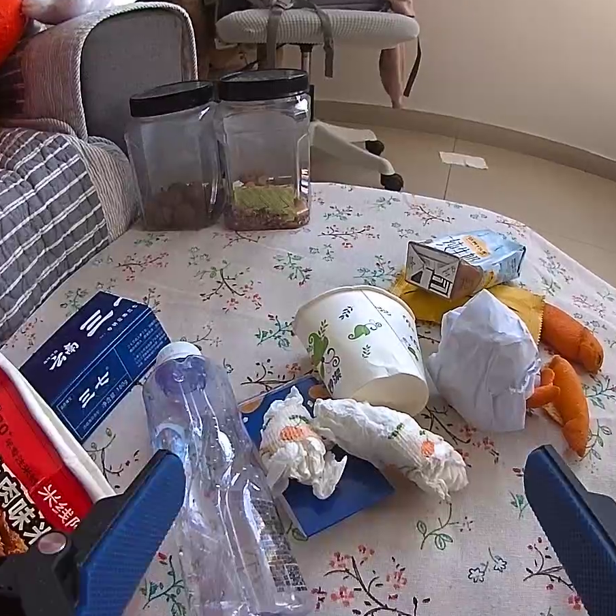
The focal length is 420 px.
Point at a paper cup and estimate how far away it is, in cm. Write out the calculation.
Location: (357, 333)
Opposite edges: (312, 362), (418, 343)
Apparent size = sqrt((418 - 312)^2 + (362 - 343)^2) = 108 px
Actual size ≈ 6.6 cm
Depth = focal length * actual size / apparent size = 420 * 6.6 / 108 = 25.7 cm
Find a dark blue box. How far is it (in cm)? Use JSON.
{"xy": [103, 349], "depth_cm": 23.8}
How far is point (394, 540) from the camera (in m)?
0.20
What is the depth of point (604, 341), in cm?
32.7
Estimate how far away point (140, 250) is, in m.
0.39
